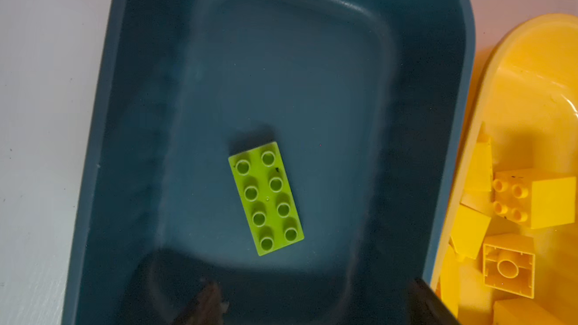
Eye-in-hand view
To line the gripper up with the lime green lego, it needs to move 0.025m left.
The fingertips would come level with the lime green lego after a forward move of 0.090m.
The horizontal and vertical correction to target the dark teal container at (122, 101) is 0.081m left and 0.040m up.
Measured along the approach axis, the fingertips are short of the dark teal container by 0.063m.
